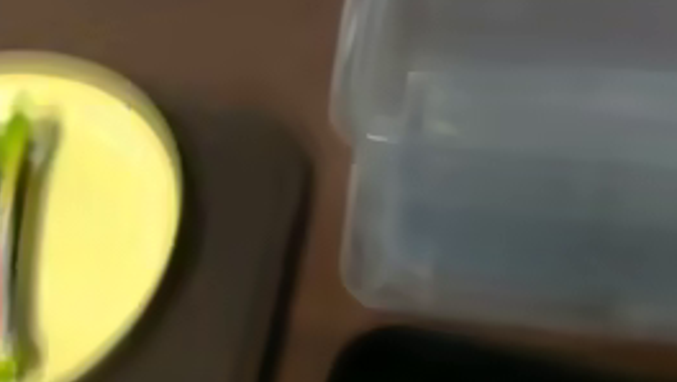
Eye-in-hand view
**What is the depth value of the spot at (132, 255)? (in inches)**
14.0 inches

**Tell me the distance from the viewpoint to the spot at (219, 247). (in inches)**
14.3 inches

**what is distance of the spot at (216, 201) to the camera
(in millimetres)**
378 millimetres

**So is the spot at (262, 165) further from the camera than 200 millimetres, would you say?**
yes

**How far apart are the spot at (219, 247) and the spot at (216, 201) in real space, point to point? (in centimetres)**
2.6 centimetres

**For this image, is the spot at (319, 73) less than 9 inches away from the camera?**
no

